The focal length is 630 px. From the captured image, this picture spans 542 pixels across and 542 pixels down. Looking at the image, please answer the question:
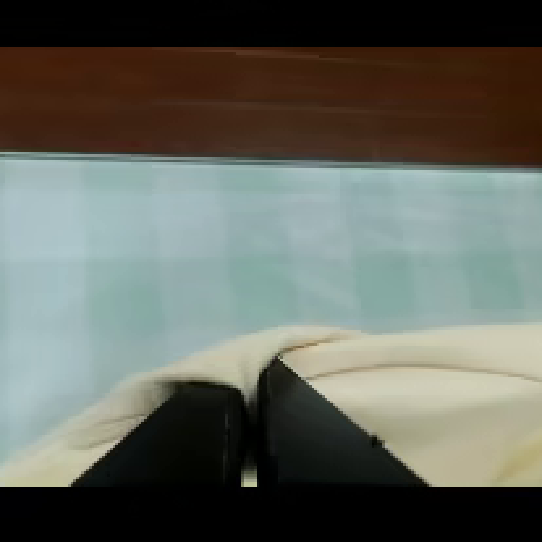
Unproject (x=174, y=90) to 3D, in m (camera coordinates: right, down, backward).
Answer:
(-0.058, -0.108, -0.376)

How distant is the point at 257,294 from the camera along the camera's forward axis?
35.3 cm

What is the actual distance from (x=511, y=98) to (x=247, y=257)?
9.49 inches

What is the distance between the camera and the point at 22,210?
0.327m

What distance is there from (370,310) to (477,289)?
0.077 meters

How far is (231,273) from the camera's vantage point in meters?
0.352

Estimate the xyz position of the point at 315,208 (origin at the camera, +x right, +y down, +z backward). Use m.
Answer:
(0.027, -0.038, -0.381)

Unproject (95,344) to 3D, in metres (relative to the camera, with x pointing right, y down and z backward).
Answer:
(-0.089, 0.037, -0.318)

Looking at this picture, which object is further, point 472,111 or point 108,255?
point 472,111

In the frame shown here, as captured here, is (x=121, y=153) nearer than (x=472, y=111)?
Yes

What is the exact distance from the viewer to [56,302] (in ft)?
1.046

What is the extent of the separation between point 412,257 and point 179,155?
0.155m

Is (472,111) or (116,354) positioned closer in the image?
(116,354)

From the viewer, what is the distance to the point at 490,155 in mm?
435

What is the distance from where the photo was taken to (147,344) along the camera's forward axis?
1.070ft

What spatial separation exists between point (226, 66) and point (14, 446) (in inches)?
9.87

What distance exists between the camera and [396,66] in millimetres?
434

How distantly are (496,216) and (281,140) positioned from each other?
0.503ft

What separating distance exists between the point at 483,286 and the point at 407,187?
7.9 cm

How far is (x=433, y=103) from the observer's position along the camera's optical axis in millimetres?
434

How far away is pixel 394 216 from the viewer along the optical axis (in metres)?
0.396
